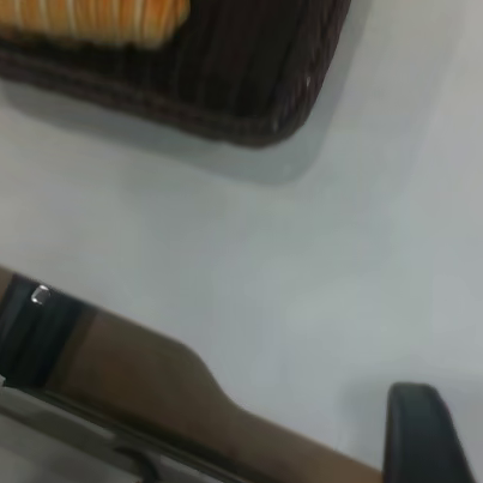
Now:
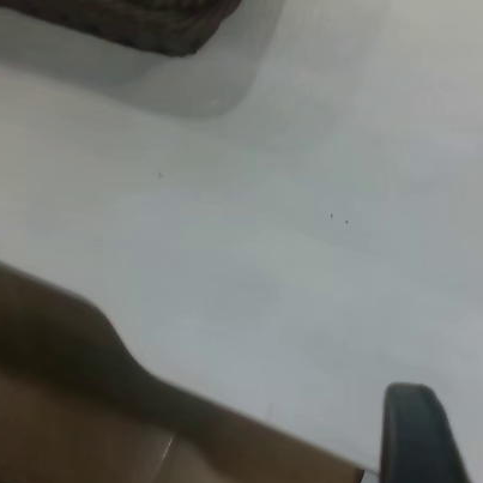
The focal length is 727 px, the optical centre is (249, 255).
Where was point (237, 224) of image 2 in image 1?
[308, 281]
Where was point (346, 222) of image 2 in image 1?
[403, 278]
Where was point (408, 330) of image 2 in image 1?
[455, 375]
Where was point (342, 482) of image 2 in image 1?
hidden
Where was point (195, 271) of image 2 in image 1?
[273, 323]
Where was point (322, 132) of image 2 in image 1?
[383, 195]
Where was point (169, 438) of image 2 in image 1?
hidden
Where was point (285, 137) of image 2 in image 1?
[349, 200]
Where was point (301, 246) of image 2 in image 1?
[363, 300]
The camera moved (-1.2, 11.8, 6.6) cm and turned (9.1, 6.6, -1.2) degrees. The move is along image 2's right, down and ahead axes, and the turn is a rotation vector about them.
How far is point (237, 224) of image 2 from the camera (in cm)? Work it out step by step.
In image 1: (308, 281)
Lens distortion: small
With the camera's turn undone = (308, 281) rotated by (-9.1, -6.6, 1.2) degrees = (222, 399)
Parallax in y = 399 - 224 = 175 px
Pixels from centre = 399 - 255 = 144 px
Depth = (focal length * move down - pixels from centre * move ahead) / parallax = (727 * 11.8 - 144 * 6.6) / 175 = (8578.6 - 950.4) / 175 = 7628.2 / 175 = 43.6 cm
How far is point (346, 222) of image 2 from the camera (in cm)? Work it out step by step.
In image 1: (403, 278)
Lens distortion: small
With the camera's turn undone = (403, 278) rotated by (-9.1, -6.6, 1.2) degrees = (317, 396)
Parallax in y = 396 - 222 = 174 px
Pixels from centre = 396 - 255 = 141 px
Depth = (focal length * move down - pixels from centre * move ahead) / parallax = (727 * 11.8 - 141 * 6.6) / 174 = (8578.6 - 930.6) / 174 = 7648 / 174 = 44.0 cm
